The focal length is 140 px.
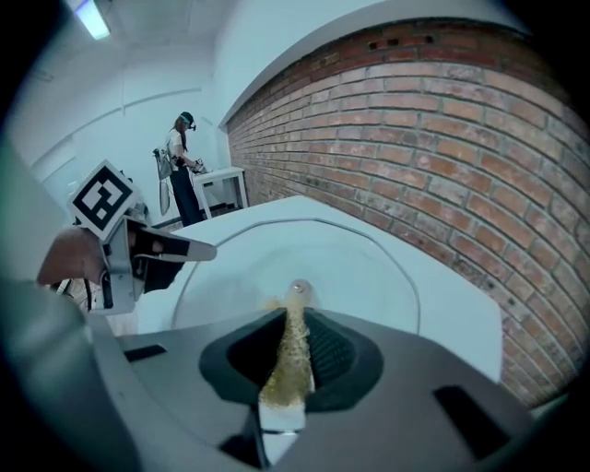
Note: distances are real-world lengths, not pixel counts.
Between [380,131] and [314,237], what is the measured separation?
416 millimetres

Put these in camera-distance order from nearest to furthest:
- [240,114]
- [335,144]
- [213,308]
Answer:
[213,308]
[335,144]
[240,114]

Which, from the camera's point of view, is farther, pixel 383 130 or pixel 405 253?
pixel 383 130

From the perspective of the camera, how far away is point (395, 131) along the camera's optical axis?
31.1 cm

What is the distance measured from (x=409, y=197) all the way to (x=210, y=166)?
253.0 cm

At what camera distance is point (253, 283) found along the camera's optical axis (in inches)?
9.36

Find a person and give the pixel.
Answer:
(183, 166)

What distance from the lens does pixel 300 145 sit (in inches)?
26.30

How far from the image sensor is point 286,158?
0.806m

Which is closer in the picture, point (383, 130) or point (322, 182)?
point (383, 130)

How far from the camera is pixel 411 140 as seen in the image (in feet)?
0.935

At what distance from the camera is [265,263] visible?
0.280 meters

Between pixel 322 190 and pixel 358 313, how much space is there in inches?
23.47

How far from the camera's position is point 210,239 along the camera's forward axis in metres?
0.349

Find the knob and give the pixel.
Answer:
(300, 289)

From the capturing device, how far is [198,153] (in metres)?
1.715

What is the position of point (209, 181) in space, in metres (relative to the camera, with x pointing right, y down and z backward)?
(-0.964, -0.656, -1.359)

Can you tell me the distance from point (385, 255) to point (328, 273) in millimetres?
152

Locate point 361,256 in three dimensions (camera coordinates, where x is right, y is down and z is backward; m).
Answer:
(0.147, 0.038, -0.290)
